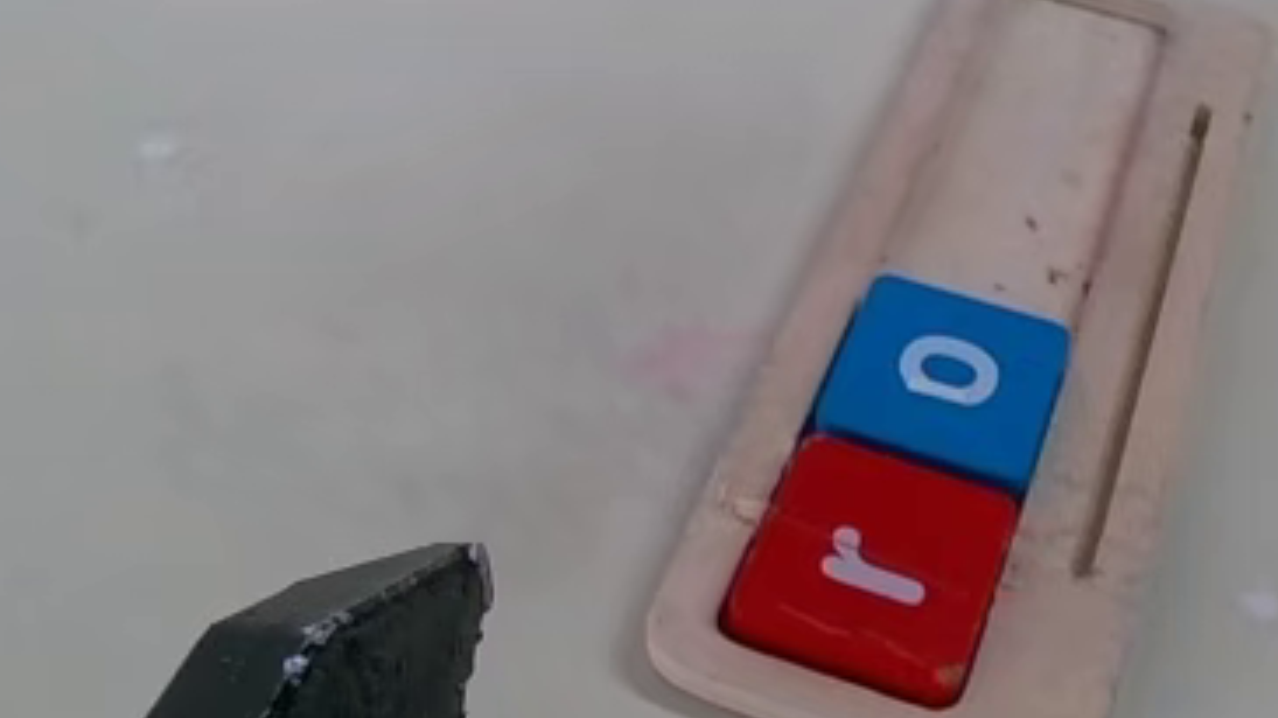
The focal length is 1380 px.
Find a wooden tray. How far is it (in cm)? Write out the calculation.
Pixel: (1118, 380)
Opposite edges: (790, 300), (1181, 431)
Span in pixels = √((1181 − 790)² + (431 − 300)²) = 412 px
Real span ≈ 6.0 cm
Distance from the camera = focal length × real span ÷ span in pixels = 1380 × 6.0 ÷ 412 = 20.1 cm
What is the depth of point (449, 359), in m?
0.19
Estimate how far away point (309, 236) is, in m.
0.20
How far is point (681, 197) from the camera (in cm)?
21.8
